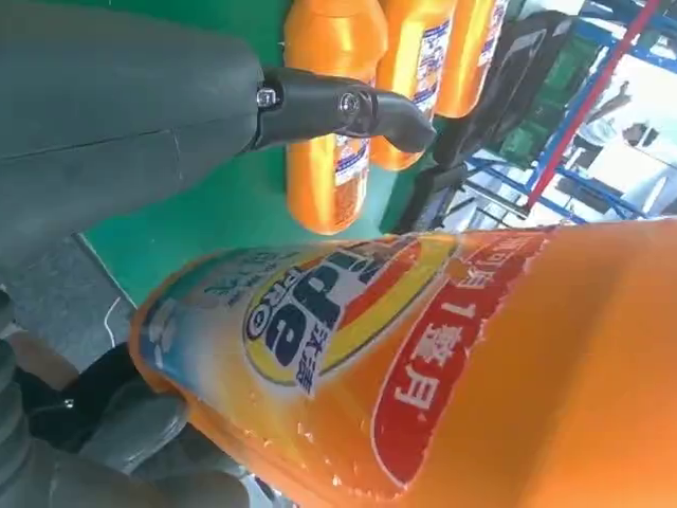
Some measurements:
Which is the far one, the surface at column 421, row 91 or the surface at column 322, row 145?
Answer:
surface at column 421, row 91
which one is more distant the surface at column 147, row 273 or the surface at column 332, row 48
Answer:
surface at column 147, row 273
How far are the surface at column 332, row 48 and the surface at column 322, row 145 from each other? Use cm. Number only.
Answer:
8.3
